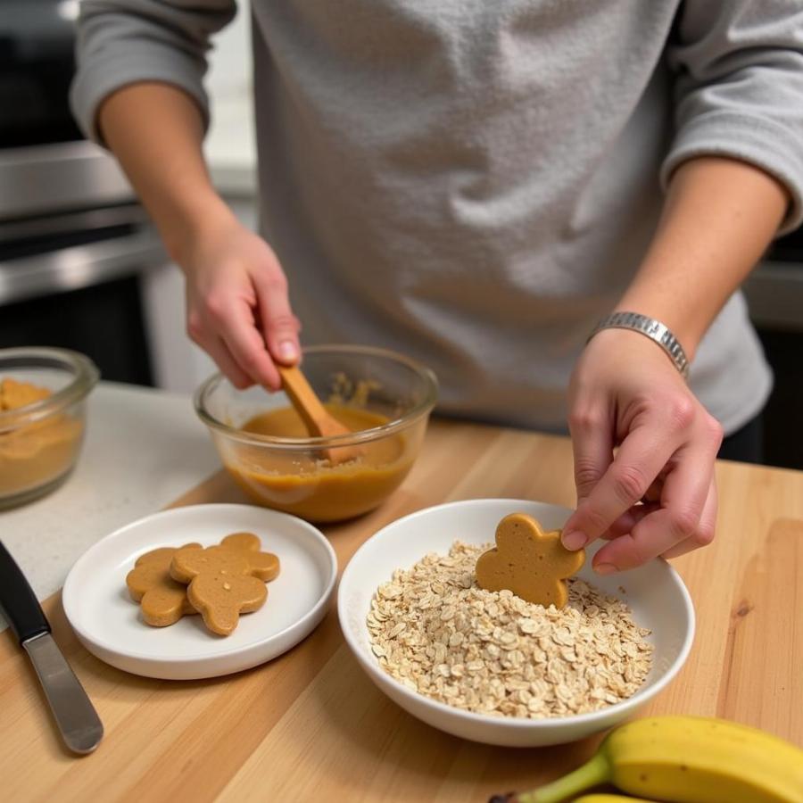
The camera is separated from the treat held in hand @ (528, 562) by 27.0 inches.
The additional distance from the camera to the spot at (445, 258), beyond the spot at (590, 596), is 7.7 inches.
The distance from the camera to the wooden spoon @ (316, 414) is 32.7 inches.
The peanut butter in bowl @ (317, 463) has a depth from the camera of 31.2 inches.
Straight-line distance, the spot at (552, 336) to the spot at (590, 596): 11.5 inches.
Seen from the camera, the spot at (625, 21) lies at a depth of 33.2 inches.
